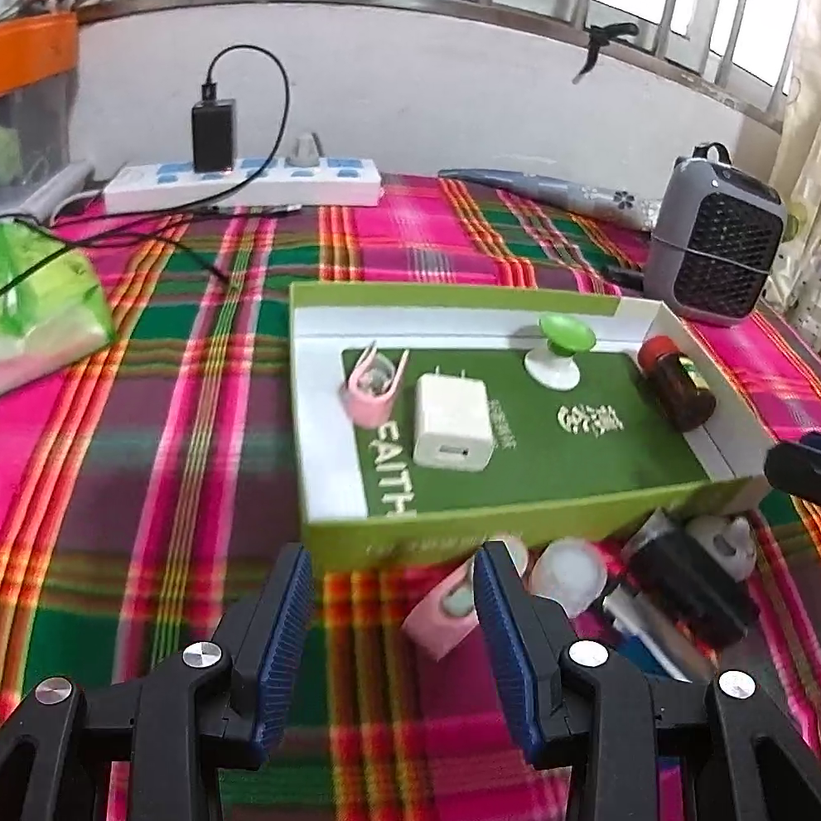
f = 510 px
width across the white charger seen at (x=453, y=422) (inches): 1.3
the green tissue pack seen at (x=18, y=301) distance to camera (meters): 0.210
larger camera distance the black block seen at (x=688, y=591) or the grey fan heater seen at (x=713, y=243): grey fan heater
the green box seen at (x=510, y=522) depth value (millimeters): 174
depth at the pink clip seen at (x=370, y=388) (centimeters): 23.4
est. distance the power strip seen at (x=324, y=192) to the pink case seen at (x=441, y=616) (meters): 0.379
